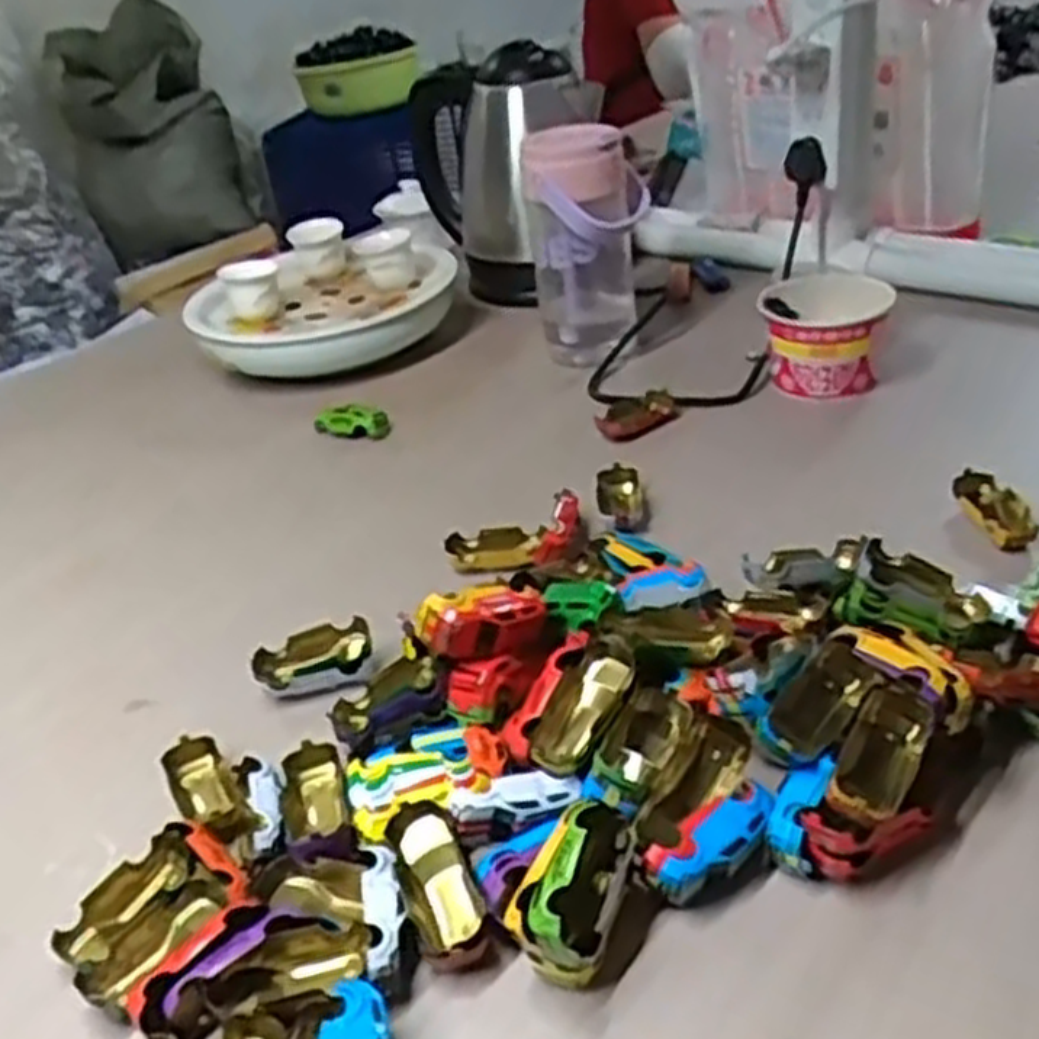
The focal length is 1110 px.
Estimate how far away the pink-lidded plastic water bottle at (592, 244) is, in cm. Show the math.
Endpoints: (562, 126), (597, 363)
Physical size ≈ 19.2 cm
Size in the image = sqrt((597 - 562)^2 + (363 - 126)^2) = 240 px
Distance from the camera = focal length * physical size / size in the image = 1110 * 19.2 / 240 = 88.8 cm
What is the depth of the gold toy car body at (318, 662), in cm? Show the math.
Endpoints: (253, 677), (372, 641)
Physical size ≈ 6.8 cm
Size in the image = sqrt((372 - 253)^2 + (677 - 641)^2) = 124 px
Distance from the camera = focal length * physical size / size in the image = 1110 * 6.8 / 124 = 60.9 cm
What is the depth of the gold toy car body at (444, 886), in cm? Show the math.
Endpoints: (409, 804), (469, 969)
Physical size ≈ 7.2 cm
Size in the image = sqrt((469 - 409)^2 + (969 - 804)^2) = 176 px
Distance from the camera = focal length * physical size / size in the image = 1110 * 7.2 / 176 = 45.4 cm
